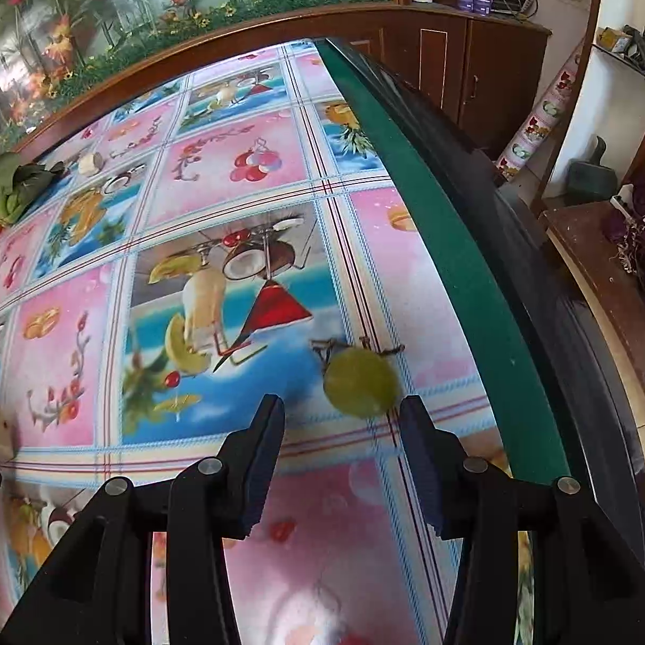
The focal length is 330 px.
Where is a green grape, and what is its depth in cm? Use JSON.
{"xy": [358, 383], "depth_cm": 11.5}
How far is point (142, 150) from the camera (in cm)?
27.0
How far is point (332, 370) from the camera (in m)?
0.12
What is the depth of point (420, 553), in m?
0.10
